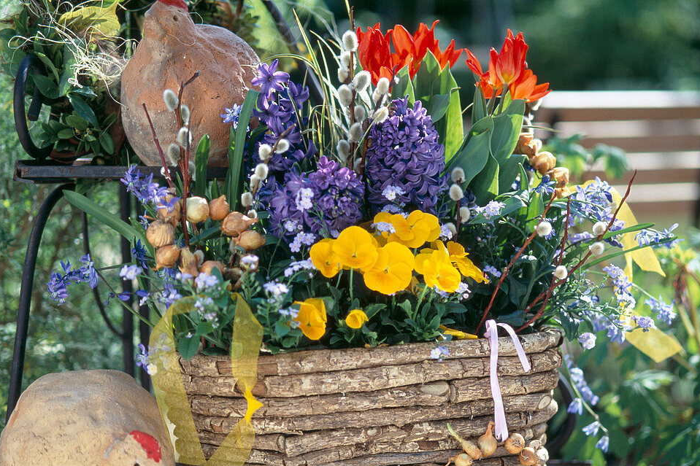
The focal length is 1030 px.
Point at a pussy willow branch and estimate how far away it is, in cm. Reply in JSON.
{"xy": [577, 265], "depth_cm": 104.6}
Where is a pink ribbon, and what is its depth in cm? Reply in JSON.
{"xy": [495, 379], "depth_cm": 100.4}
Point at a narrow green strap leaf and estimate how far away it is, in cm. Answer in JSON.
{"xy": [239, 149], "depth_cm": 99.4}
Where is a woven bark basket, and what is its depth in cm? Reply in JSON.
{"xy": [367, 424], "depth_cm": 98.8}
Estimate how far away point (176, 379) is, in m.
1.00
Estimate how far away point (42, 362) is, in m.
1.46
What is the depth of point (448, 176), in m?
1.05
